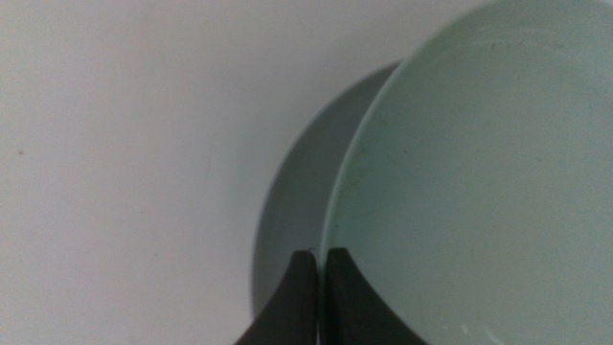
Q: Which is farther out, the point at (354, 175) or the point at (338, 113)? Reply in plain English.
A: I think the point at (338, 113).
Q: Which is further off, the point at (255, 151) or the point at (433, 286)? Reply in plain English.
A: That's the point at (255, 151).
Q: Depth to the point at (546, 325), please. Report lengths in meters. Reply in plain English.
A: Roughly 0.165 meters.
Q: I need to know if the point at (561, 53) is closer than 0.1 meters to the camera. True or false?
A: False
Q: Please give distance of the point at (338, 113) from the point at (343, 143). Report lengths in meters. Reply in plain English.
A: About 0.014 meters apart.
